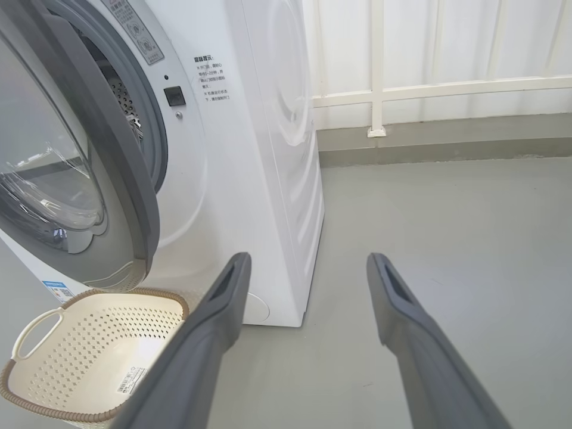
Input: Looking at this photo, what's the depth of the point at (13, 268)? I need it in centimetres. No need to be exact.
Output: 97 cm, roughly.
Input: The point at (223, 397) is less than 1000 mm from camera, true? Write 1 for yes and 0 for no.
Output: 1
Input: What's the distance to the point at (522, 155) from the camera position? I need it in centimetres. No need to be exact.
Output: Close to 96 cm.
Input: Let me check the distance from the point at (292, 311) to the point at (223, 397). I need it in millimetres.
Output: I get 182 mm.
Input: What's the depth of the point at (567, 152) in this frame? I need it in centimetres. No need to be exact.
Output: It's about 92 cm away.
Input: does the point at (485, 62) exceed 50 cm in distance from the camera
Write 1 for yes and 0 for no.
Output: 1
